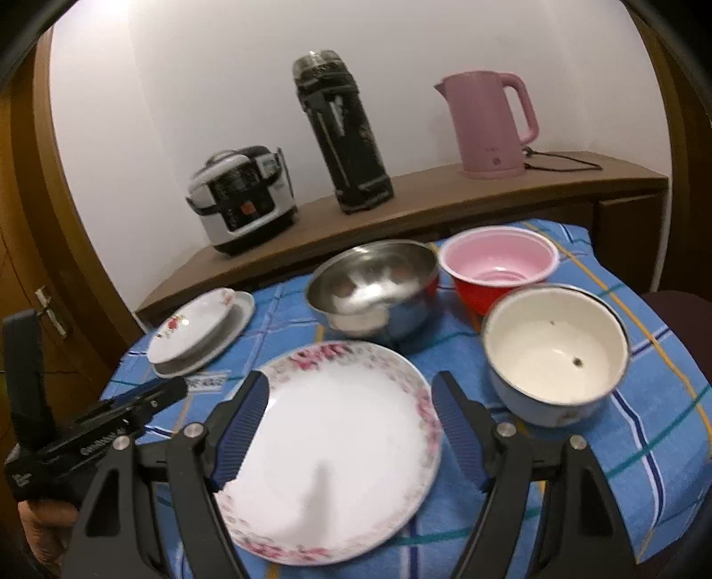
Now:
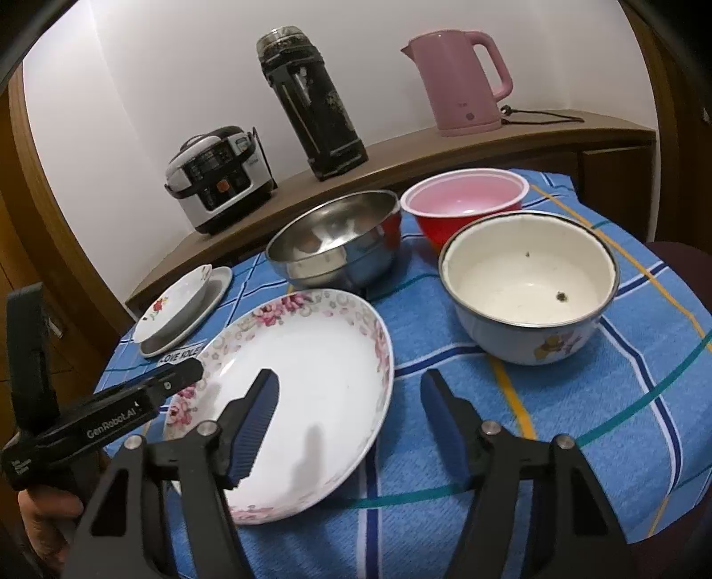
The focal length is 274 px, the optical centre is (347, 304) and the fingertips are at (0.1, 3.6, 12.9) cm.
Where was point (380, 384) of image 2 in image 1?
[424, 441]
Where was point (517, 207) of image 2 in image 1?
[548, 278]
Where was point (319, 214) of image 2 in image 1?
[355, 260]
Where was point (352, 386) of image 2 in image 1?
[394, 439]
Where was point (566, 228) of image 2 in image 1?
[591, 304]
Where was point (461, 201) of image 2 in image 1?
[492, 259]
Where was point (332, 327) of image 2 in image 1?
[372, 380]
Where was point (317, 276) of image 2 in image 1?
[360, 330]
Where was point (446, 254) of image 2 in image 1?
[487, 326]
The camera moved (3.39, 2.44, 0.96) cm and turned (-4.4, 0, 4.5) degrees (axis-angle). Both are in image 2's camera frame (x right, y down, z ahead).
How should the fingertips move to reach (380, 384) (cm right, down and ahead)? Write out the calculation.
Match in image 1: (424, 441)
Lens distortion: too large to triangulate
Estimated depth: about 14.0 cm
Right of the camera: about 1.8 cm
Down from the camera: about 4.2 cm
Offset = (right, down, depth) - fingertips = (1.8, 4.2, 14.0) - (0.1, 3.6, 12.9) = (1.7, 0.6, 1.1) cm
Is that point where the fingertips would close? maybe
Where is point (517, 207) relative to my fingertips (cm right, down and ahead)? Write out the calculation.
Match in image 1: (548, 278)
Lens distortion: too large to triangulate
Estimated depth: about 16.4 cm
Right of the camera: about 12.6 cm
Down from the camera: about -7.2 cm
Offset = (right, down, depth) - fingertips = (12.6, -7.2, 16.4) - (0.1, 3.6, 12.9) = (12.5, -10.8, 3.5) cm
Is that point where the fingertips would close? no
